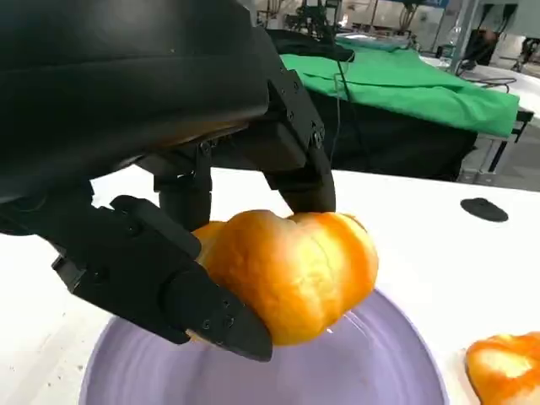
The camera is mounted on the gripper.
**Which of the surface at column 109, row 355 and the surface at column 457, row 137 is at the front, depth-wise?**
the surface at column 109, row 355

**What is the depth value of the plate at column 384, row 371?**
about 21.1cm

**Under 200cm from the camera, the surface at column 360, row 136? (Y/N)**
Y

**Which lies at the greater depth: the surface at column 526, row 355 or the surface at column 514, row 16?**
the surface at column 514, row 16

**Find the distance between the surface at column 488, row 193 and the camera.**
about 48.0cm

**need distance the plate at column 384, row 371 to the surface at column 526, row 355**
about 8.5cm

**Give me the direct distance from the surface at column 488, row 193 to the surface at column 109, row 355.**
about 51.2cm

